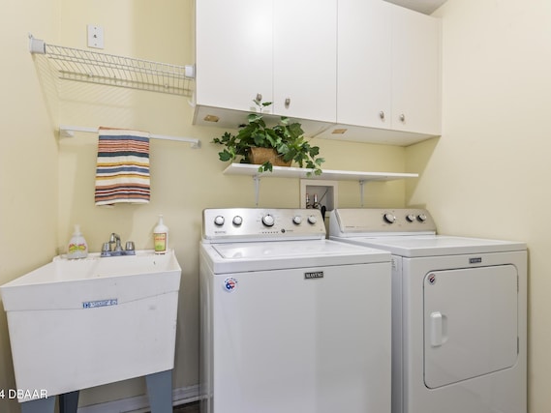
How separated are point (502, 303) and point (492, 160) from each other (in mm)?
797

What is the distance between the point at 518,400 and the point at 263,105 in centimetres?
199

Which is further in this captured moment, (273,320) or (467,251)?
(467,251)

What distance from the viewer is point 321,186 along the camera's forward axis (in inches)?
79.0

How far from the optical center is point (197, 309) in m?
1.69

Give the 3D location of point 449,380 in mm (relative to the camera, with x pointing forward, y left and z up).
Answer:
(1238, -796, -795)

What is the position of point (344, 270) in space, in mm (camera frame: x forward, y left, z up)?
(1097, -277, -257)

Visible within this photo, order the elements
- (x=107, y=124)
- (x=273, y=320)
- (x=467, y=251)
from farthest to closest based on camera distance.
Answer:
1. (x=107, y=124)
2. (x=467, y=251)
3. (x=273, y=320)

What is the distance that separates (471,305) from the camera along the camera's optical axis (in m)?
1.28

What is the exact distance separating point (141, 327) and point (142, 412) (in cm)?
96

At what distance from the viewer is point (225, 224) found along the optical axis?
5.06 feet

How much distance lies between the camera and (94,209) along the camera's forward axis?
60.1 inches

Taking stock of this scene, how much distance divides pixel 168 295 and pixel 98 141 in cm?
97

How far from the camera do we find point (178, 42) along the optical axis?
1.67 meters

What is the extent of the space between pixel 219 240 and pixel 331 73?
3.80ft

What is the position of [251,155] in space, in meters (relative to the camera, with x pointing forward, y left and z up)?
(1.53, 0.13, 0.29)

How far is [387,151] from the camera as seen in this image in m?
2.20

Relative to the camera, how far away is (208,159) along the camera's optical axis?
67.9 inches

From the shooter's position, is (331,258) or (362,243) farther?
(362,243)

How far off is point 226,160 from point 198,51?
54 centimetres

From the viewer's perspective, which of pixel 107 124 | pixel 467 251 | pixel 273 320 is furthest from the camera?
pixel 107 124

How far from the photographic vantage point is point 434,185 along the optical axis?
6.42 ft
